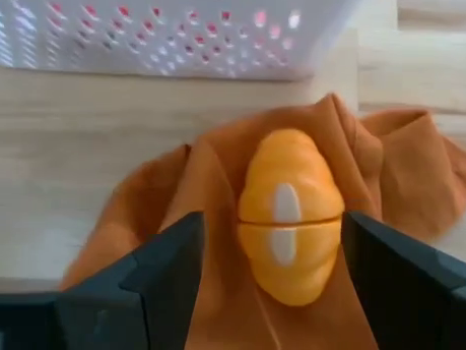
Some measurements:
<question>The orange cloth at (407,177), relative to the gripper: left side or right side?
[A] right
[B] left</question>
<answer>[A] right</answer>
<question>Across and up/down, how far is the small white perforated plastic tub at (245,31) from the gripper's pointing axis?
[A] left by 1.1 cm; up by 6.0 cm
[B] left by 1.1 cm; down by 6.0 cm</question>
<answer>[A] left by 1.1 cm; up by 6.0 cm</answer>
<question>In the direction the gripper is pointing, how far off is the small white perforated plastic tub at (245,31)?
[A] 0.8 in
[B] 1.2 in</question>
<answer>[B] 1.2 in</answer>
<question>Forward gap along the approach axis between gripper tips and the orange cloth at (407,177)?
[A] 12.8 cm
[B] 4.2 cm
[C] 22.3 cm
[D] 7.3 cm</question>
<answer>[B] 4.2 cm</answer>
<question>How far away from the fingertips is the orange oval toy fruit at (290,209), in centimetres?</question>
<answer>1.3 cm</answer>
